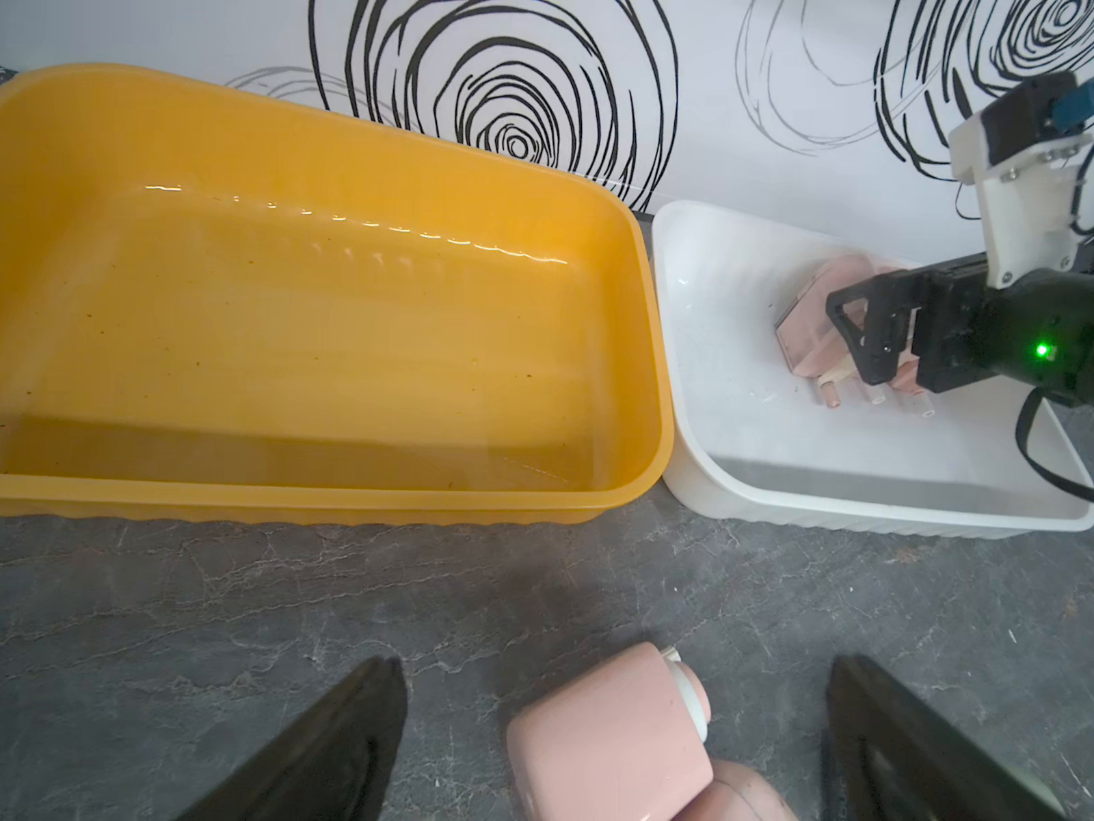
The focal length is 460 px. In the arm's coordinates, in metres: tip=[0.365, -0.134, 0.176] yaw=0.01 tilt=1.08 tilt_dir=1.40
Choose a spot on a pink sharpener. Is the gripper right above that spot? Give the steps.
Pink sharpener: at (608, 732)
Spot straight below the gripper: (532, 703)
Error right in the image ≈ 0.028 m
Error up in the image ≈ -0.008 m
Image right, in the arm's axes = (cos(yaw), sin(yaw)) = (cos(0.01), sin(0.01)) = (1.000, 0.010)
Image up, in the arm's axes = (-sin(yaw), cos(yaw)) = (-0.010, 1.000)
Move = error right × image right + error up × image up = 0.028 × (1.000, 0.010) + (-0.008) × (-0.010, 1.000) = (0.028, -0.008) m
Target = tip + move = (0.365, -0.134) + (0.028, -0.008) = (0.393, -0.142) m
Length of the move = √(0.028² + (-0.008)²) = 0.029 m
Lined up (within 0.02 m)? 0.029 ≥ 0.02, so no
